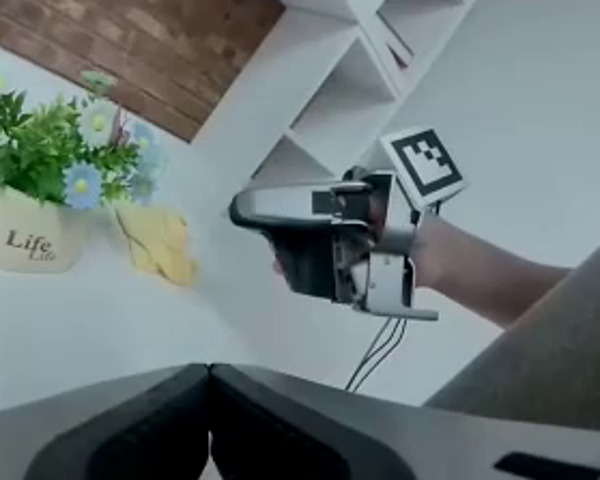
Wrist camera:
(1) Point to the pot. Return JSON.
Solution: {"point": [31, 231]}
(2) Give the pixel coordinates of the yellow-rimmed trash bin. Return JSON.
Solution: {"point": null}
